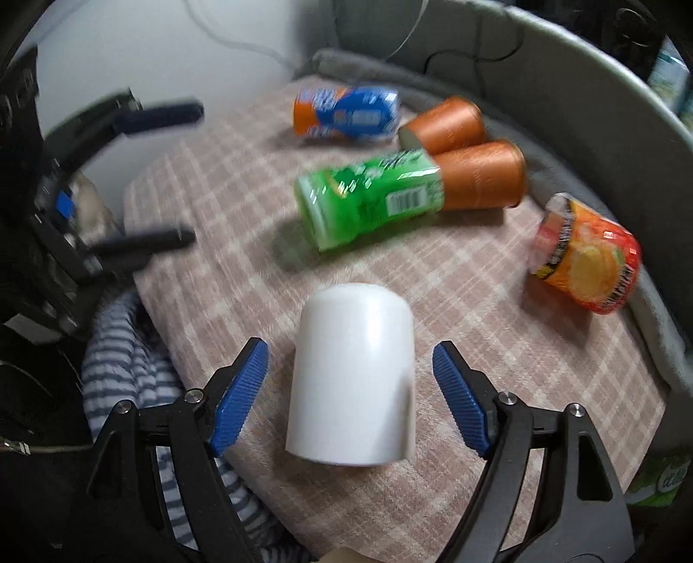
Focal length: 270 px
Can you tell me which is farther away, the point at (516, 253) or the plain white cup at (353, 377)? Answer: point at (516, 253)
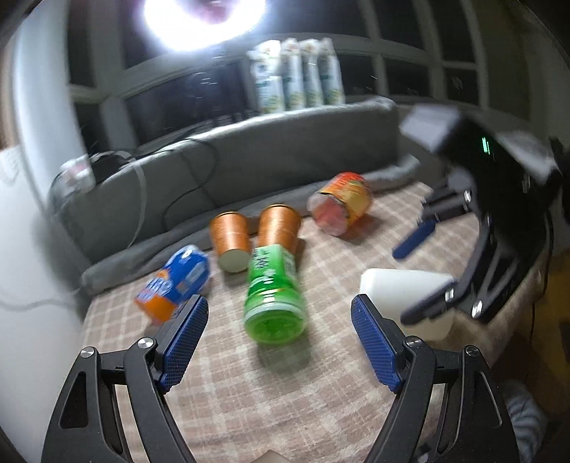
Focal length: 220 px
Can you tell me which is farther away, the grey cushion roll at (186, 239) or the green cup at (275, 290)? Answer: grey cushion roll
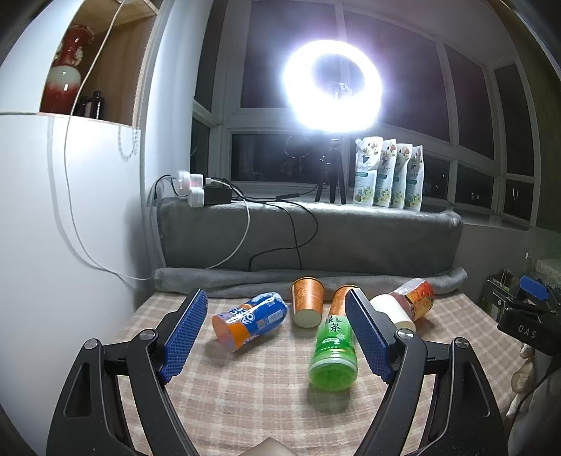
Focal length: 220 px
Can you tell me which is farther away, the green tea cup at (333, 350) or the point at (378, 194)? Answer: point at (378, 194)
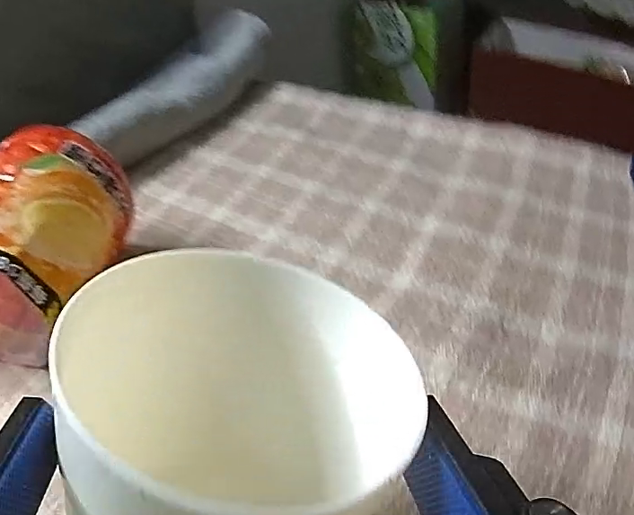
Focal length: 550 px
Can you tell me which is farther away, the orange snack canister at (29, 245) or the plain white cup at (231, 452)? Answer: orange snack canister
